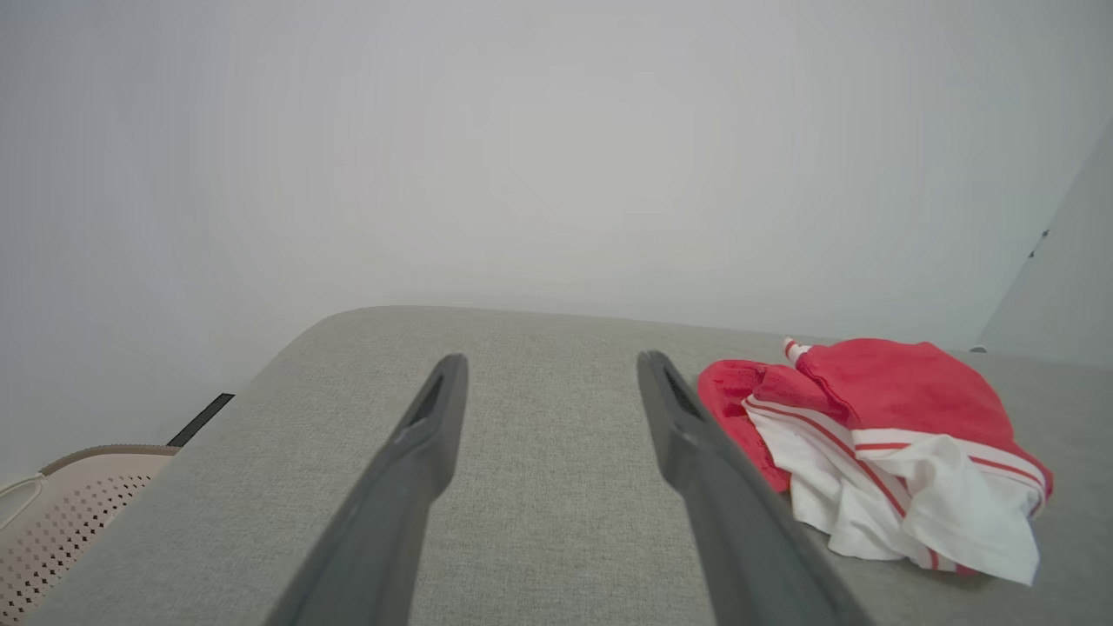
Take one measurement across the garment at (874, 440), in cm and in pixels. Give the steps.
Real span: about 14.8 cm
Edge pixels: (855, 558), (891, 341)
Apparent span = sqrt((891 - 855)^2 + (558 - 341)^2) = 220 px
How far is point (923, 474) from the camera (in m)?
0.235
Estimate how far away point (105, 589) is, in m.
0.226
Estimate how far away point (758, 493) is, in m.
0.062
